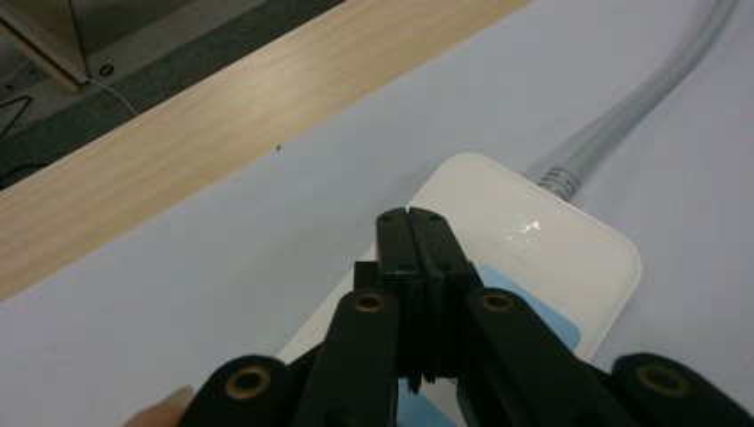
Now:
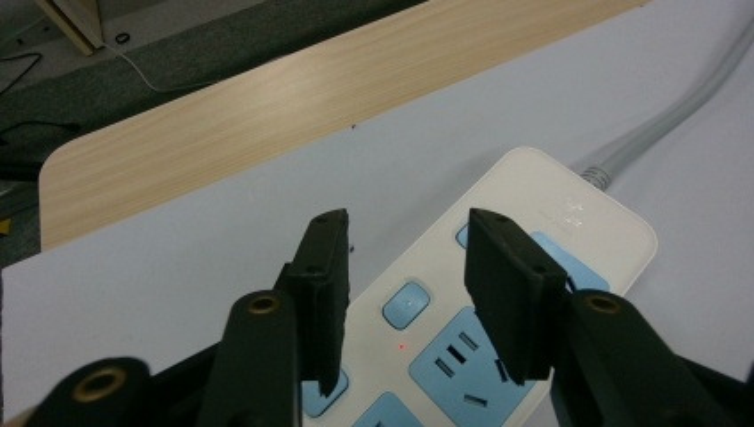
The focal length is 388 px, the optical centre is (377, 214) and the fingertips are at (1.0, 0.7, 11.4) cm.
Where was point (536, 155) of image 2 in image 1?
[478, 162]
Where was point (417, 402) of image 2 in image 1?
out of view
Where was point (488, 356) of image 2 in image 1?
out of view
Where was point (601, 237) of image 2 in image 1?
[567, 265]
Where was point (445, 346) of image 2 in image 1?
out of view
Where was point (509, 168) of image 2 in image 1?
[446, 182]
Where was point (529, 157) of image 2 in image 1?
[469, 166]
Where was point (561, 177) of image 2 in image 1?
[510, 187]
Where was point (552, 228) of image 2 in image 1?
[502, 259]
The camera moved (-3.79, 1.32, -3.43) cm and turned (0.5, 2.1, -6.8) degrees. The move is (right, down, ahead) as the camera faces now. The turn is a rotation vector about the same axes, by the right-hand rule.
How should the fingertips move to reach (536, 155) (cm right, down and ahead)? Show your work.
Same point in image 1: (478, 162)
Lens distortion: small
With the camera's turn undone = (478, 162) rotated by (-0.5, -2.1, 6.8) degrees = (468, 177)
Parallax in x = 468 - 536 = -68 px
Pixels from centre = 468 - 377 = 91 px
Depth = (focal length × move right - pixels from centre × move ahead) / parallax = (388 × (-3.79) - 91 × (-3.43)) / (-68) = (-1470.52 - (-312.13)) / (-68) = -1158.39 / (-68) = 17.0 cm
Right of the camera = (x - centre x) × depth / focal length = (536 - 377) × 17.0 / 388 = 7.0 cm
Down from the camera = (y - centre y) × depth / focal length = (155 - 214) × 17.0 / 388 = -2.6 cm
From the fingertips = (right, down, depth) - fingertips = (7.0, -2.6, 17.0) - (1.0, 0.7, 11.4) = (6.0, -3.3, 5.6) cm
If I closed now, would that point be between the fingertips? no
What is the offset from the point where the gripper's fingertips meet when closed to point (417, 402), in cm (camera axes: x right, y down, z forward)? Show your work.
Same point in image 1: out of view, so can't triangulate
Depth by eye ≈ 13.1 cm
Right of the camera = (x - centre x) × depth / focal length = (417 - 377) × 13.1 / 388 = 1.4 cm
Down from the camera = (y - centre y) × depth / focal length = (402 - 214) × 13.1 / 388 = 6.3 cm
From the fingertips = (right, down, depth) - fingertips = (1.4, 6.3, 13.1) - (1.0, 0.7, 11.4) = (0.4, 5.6, 1.7) cm
If I closed now, would that point be between the fingertips? no
